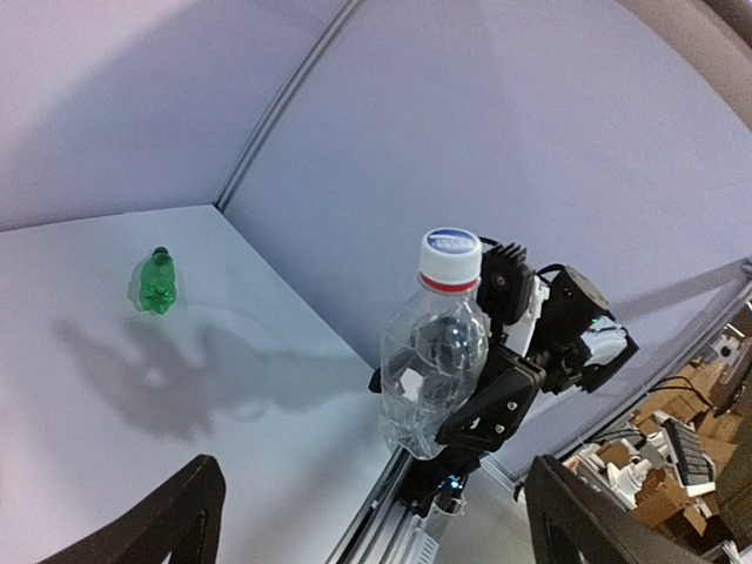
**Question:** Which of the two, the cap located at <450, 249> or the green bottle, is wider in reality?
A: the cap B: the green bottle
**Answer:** B: the green bottle

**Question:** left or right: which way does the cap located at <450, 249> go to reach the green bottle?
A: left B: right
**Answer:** A: left

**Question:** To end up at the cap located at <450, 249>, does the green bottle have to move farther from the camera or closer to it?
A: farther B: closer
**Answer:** B: closer

